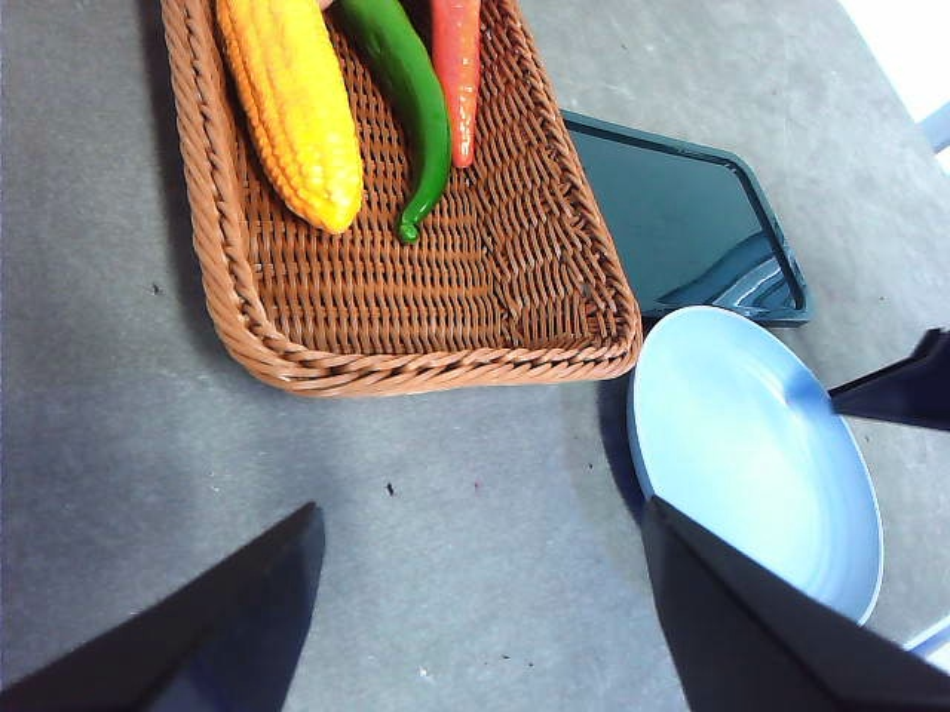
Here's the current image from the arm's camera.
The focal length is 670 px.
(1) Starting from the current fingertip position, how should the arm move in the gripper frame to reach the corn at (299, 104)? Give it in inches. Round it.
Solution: The fingertips need to go 3 in to the left, 3 in up and 8 in forward.
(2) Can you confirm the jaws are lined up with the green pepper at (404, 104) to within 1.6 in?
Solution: no
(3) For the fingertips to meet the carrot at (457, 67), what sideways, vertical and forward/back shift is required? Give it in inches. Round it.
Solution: Estimate: 1 in to the left, 4 in up and 12 in forward.
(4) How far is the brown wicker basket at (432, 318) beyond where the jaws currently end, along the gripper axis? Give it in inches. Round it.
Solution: About 8 in along the axis.
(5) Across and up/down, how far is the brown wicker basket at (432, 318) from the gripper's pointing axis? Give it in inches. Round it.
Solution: The sideways and vertical offset from the gripper's axis to the brown wicker basket at (432, 318) is 1 in to the left and 1 in down.
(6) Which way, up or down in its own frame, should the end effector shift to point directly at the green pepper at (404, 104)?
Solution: For pointing at the green pepper at (404, 104), the required vertical shift in the gripper frame is up.
